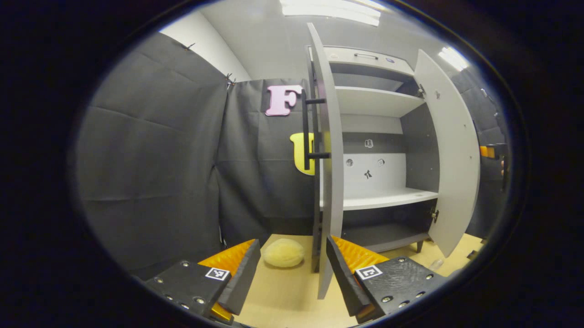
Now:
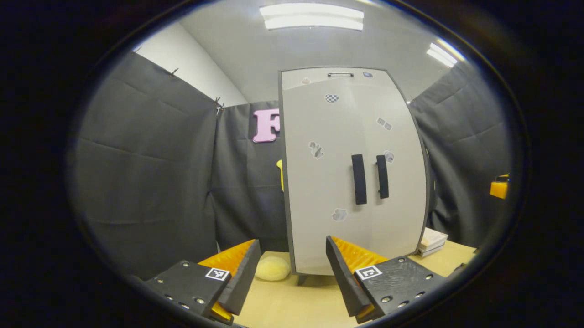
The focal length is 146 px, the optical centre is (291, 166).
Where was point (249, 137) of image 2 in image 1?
[262, 110]
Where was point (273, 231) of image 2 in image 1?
[282, 211]
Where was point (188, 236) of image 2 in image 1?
[188, 213]
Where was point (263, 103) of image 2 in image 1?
[277, 79]
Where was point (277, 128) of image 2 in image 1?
[292, 103]
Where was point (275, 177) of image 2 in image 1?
[288, 151]
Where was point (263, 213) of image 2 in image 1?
[273, 190]
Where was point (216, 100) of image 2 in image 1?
[227, 76]
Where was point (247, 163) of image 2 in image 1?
[259, 136]
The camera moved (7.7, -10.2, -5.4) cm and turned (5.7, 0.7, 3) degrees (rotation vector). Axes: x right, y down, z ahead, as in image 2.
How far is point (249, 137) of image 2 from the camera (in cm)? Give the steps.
In image 1: (262, 110)
Lens distortion: too large to triangulate
Depth ≈ 110.3 cm
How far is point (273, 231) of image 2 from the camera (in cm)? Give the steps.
In image 1: (282, 211)
Lens distortion: too large to triangulate
Depth ≈ 95.5 cm
